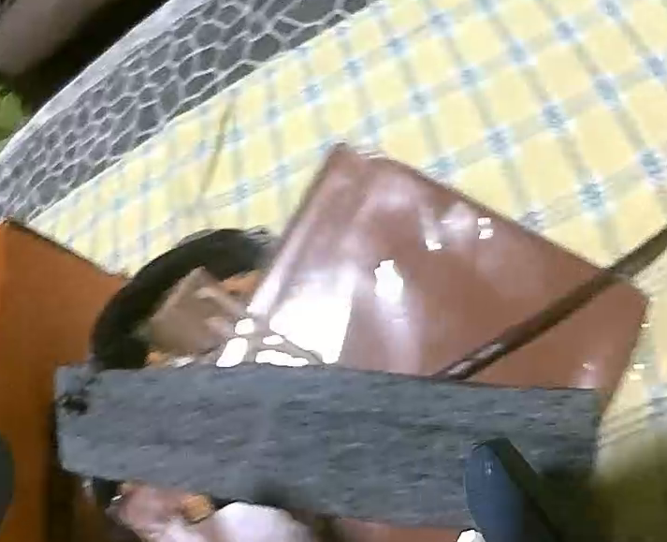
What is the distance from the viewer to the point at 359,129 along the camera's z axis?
0.30m

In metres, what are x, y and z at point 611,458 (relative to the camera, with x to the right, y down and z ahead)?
(0.099, 0.063, 0.177)

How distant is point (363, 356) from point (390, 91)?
0.544 ft

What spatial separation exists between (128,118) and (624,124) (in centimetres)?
38.4

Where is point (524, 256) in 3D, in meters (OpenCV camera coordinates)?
(0.069, -0.005, 0.200)

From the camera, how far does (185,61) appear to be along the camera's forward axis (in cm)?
44.4

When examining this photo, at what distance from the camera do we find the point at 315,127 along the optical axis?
32.4 cm

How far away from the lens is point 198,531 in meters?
0.20

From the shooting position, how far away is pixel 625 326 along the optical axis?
7.45 inches

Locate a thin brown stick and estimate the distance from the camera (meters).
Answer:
(562, 306), 0.194 meters

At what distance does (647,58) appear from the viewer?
0.749 ft

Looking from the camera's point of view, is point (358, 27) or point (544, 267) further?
point (358, 27)

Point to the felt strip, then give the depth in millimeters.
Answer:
(329,428), 181 millimeters

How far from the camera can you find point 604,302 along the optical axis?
0.19 metres

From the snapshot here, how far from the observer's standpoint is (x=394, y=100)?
11.83 inches

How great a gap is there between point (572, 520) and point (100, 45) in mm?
1129

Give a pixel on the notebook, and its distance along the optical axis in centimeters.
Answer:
(451, 268), 20.4 centimeters

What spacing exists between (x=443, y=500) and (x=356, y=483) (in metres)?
0.03

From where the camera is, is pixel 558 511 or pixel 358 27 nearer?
pixel 558 511

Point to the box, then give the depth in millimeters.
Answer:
(30, 361), 250 millimeters

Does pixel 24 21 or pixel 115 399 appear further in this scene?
pixel 24 21
